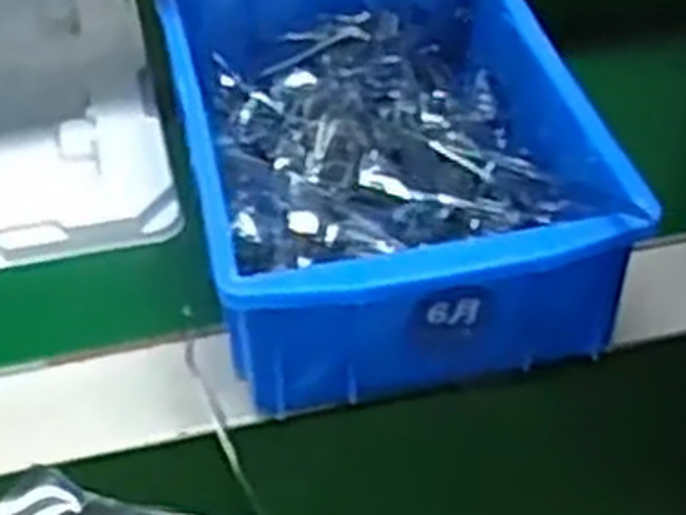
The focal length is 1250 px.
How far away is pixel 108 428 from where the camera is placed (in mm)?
393

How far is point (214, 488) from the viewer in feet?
1.241

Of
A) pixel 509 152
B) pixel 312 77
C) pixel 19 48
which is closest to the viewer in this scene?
pixel 509 152

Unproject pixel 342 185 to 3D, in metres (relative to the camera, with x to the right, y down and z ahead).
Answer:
(0.000, -0.024, 0.417)

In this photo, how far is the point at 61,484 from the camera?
1.233ft

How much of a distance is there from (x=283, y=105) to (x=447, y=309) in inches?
4.57

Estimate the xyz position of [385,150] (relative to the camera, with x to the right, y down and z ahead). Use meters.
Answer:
(0.015, -0.037, 0.432)

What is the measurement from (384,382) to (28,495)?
11.4 centimetres

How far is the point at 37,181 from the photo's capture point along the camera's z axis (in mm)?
481

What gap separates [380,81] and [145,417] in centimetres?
15.3

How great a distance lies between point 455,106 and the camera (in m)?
0.445

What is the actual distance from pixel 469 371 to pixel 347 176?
78 millimetres

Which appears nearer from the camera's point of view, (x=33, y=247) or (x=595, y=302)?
(x=595, y=302)

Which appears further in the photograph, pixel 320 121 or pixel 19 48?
pixel 19 48

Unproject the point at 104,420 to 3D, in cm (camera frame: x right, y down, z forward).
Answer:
(-7.6, 5.2, 39.6)

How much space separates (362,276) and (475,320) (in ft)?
0.173

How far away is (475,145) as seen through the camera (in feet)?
1.404

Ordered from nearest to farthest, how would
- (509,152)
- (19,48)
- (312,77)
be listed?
(509,152), (312,77), (19,48)

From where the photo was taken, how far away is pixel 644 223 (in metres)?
0.361

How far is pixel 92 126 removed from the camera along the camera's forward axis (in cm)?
49.6

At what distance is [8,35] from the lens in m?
0.550

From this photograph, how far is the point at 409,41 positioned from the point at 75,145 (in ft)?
0.449

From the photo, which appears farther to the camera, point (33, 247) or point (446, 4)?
point (446, 4)
